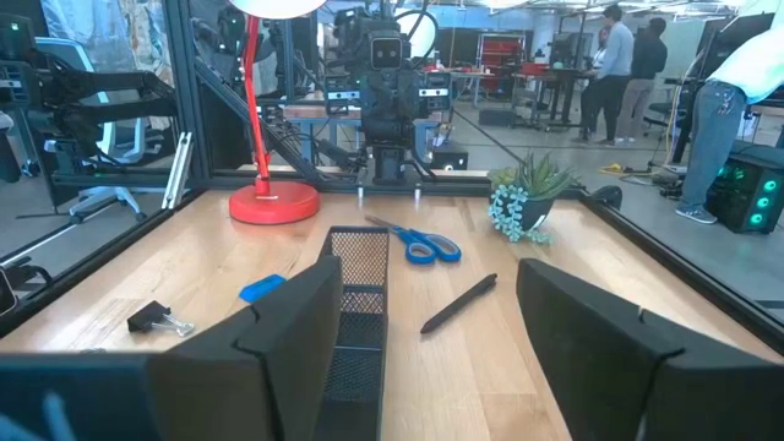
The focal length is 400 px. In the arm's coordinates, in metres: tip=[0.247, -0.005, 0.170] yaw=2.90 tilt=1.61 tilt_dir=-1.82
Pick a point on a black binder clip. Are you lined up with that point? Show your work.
Black binder clip: pixel (151, 319)
Going straight down, the gripper lands: below the picture
Offset right in the picture ≈ -0.230 m
Offset up in the picture ≈ 0.227 m
Picture right, in the arm's axes = (cos(yaw), sin(yaw)) = (cos(2.90), sin(2.90)) = (-0.971, 0.239)
Picture up, in the arm's axes = (-sin(yaw), cos(yaw)) = (-0.239, -0.971)
Move = offset right * picture right + offset up * picture up = -0.230 * (-0.971, 0.239) + 0.227 * (-0.239, -0.971) = (0.169, -0.275) m
Goal = tip + move = (0.247, -0.005) + (0.169, -0.275) = (0.416, -0.280) m
Distance to move = sqrt(0.169^2 + (-0.275)^2) = 0.323 m
Lined up (within 0.02 m)? 0.323 >= 0.02, so no
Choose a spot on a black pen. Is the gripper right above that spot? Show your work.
Black pen: pixel (480, 288)
Going straight down, the gripper lands: below the picture
Offset right in the picture ≈ 0.097 m
Offset up in the picture ≈ 0.304 m
Picture right, in the arm's axes = (cos(yaw), sin(yaw)) = (cos(2.90), sin(2.90)) = (-0.971, 0.239)
Picture up, in the arm's axes = (-sin(yaw), cos(yaw)) = (-0.239, -0.971)
Move = offset right * picture right + offset up * picture up = 0.097 * (-0.971, 0.239) + 0.304 * (-0.239, -0.971) = (-0.167, -0.272) m
Goal = tip + move = (0.247, -0.005) + (-0.167, -0.272) = (0.080, -0.277) m
Distance to move = sqrt((-0.167)^2 + (-0.272)^2) = 0.319 m
Lined up (within 0.02 m)? 0.319 >= 0.02, so no
